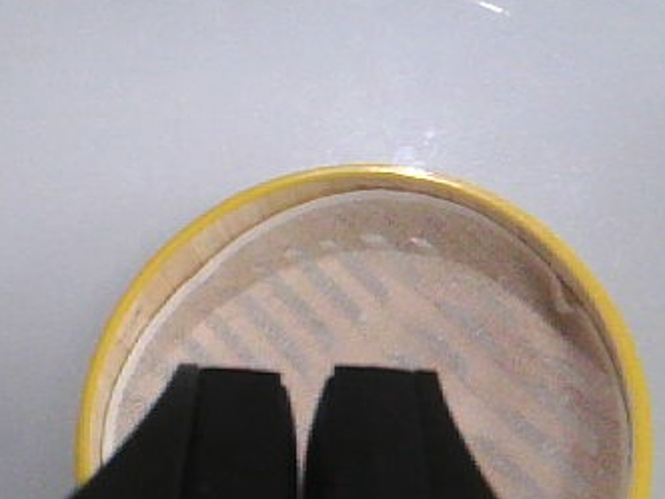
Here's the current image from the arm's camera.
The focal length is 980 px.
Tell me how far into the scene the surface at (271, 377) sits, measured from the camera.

Approx. 4.4 inches

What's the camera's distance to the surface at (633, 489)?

Approx. 13.9 inches

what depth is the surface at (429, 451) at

Approx. 3.9 inches

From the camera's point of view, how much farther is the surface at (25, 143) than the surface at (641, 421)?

Approx. 7.2 inches

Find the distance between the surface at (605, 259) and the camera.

Approx. 18.3 inches

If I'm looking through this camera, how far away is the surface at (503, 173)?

Approx. 19.5 inches

